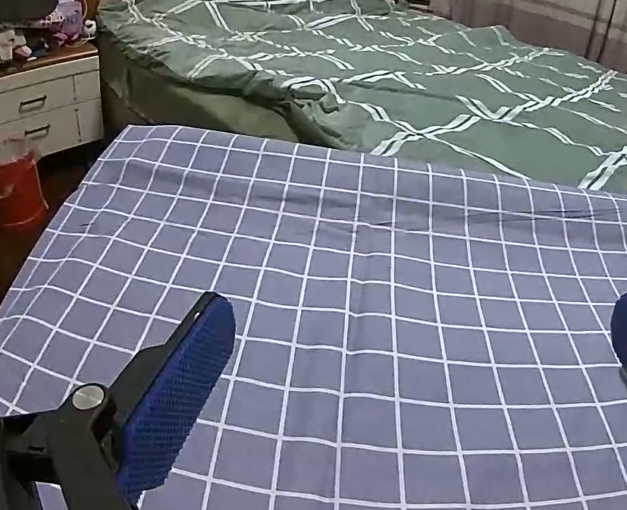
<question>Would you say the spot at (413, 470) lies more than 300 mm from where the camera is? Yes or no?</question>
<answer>no</answer>
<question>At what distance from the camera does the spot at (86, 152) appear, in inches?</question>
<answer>The depth is 71.5 in.</answer>
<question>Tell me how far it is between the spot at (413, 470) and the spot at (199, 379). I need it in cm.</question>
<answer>Looks like 12.6 cm.</answer>
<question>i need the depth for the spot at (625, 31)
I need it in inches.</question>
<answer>82.8 in or so.</answer>
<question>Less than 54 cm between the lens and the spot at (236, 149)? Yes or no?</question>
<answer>yes</answer>
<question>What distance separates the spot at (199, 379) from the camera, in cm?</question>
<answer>It's about 9.8 cm away.</answer>
